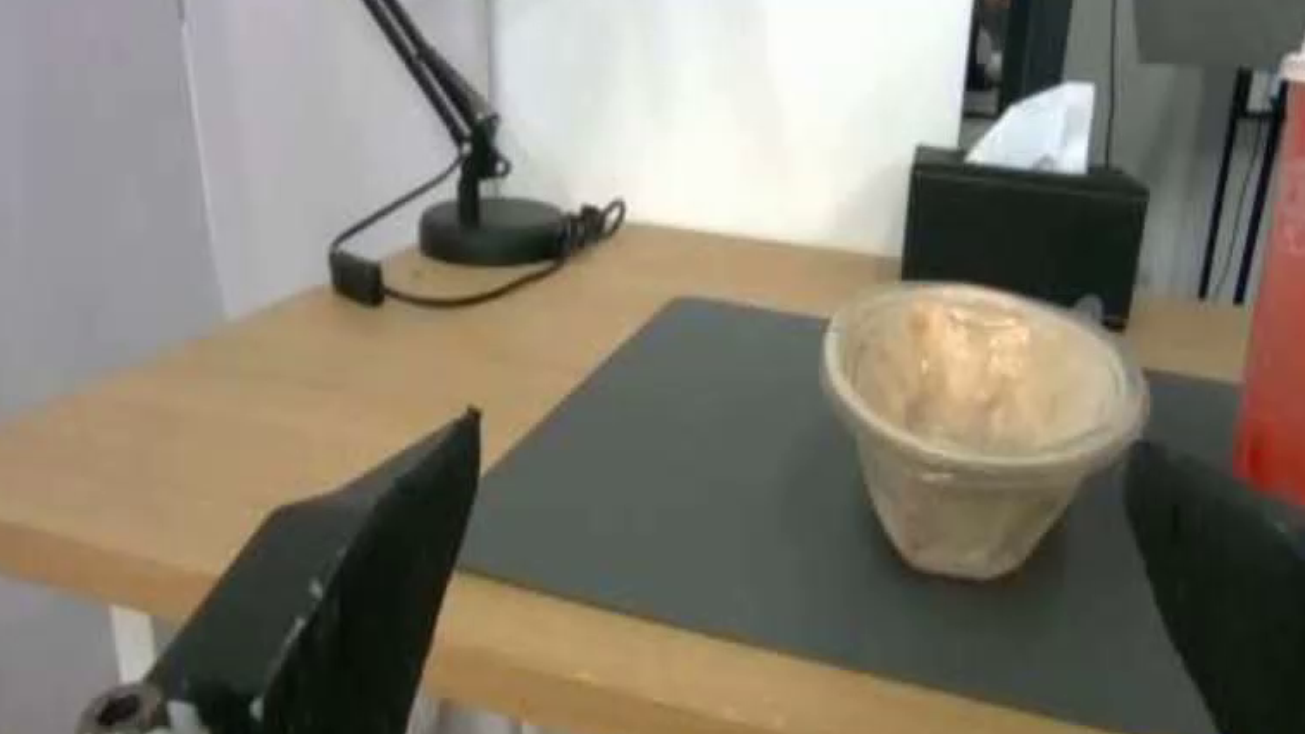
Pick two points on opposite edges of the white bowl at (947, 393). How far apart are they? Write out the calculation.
True span ≈ 14.5 cm
Edge pixels: (848, 304), (1067, 501)
Span in pixels = √((1067 - 848)² + (501 - 304)²) = 295 px
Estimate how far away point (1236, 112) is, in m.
2.55
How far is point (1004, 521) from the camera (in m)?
0.35
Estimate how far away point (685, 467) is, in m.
0.46
